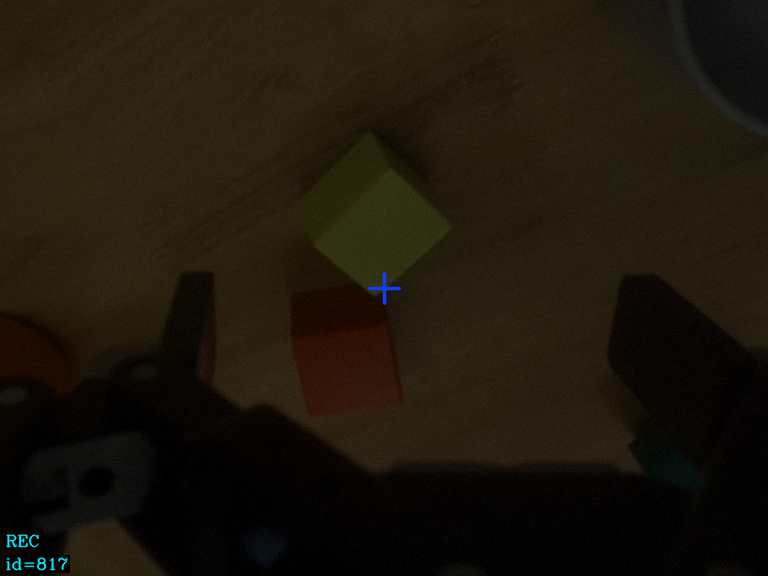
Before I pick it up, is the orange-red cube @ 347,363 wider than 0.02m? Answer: Yes.
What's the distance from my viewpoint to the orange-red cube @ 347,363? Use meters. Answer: About 0.245m.
